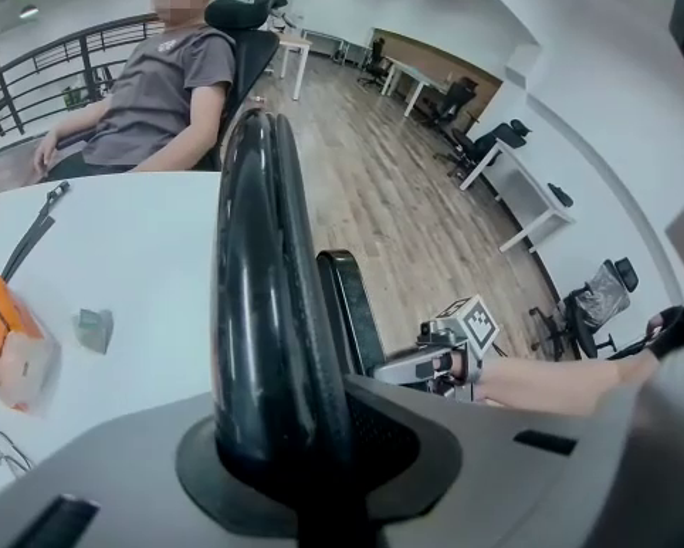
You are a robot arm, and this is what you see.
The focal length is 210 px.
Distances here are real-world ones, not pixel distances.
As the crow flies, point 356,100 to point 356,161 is 6.8 feet.
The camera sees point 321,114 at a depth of 7.3 feet.
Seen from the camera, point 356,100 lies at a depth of 9.7 feet.
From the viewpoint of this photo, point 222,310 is 0.2 feet away.
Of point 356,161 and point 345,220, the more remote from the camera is point 356,161.
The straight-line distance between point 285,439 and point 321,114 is 9.6 feet.
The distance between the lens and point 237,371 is 0.2 feet.
